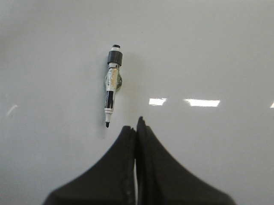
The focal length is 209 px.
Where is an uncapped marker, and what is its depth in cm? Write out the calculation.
Location: (112, 87)
Endpoints: (112, 112), (114, 44)
Span in pixels = √((114 − 112)² + (112 − 44)²) = 68 px
Physical span ≈ 10.8 cm
Depth = focal length × physical span / span in pixels = 209 × 10.8 / 68 = 33.2 cm
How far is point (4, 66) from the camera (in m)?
0.375
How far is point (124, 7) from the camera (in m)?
0.396
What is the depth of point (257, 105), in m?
0.368
